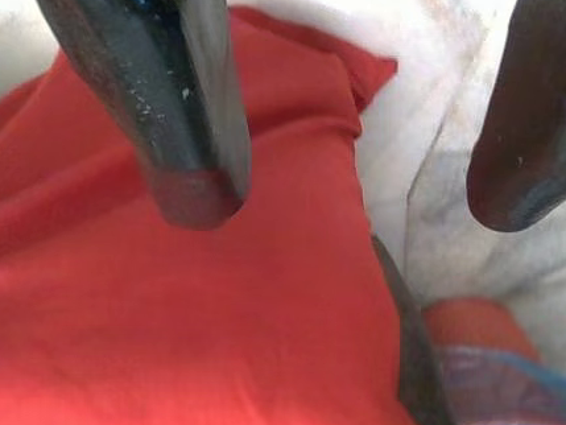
Check whether the distance from the camera to the spot at pixel [172, 258] is below 450mm.
[A] No
[B] Yes
[B]
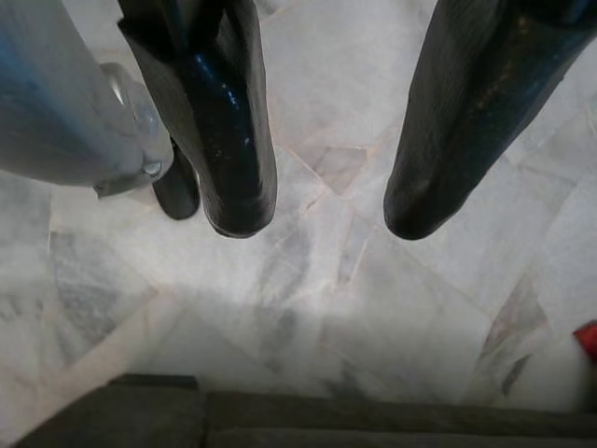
Check whether the distance from the camera to the spot at pixel [71, 294] is below 500mm.
[A] Yes
[B] No
[B]
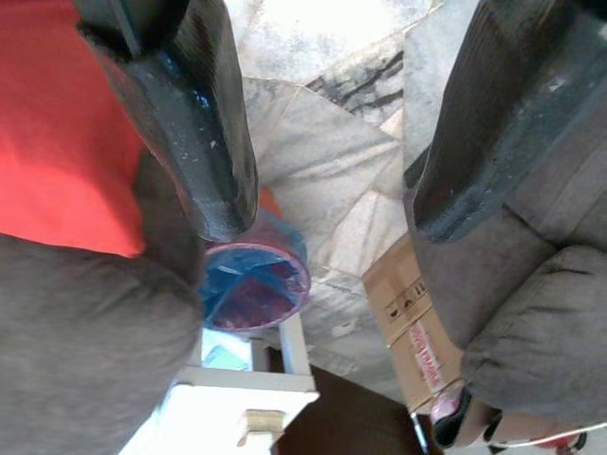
Check whether the distance from the camera to the spot at pixel [107, 327] is below 150mm.
[A] Yes
[B] No
[B]
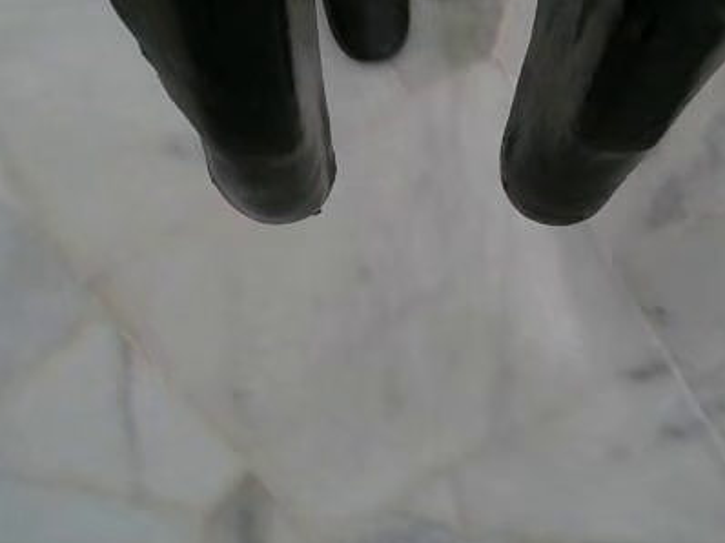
Check whether the distance from the camera to the spot at pixel [636, 303] is below 1600mm.
[A] Yes
[B] No
[A]
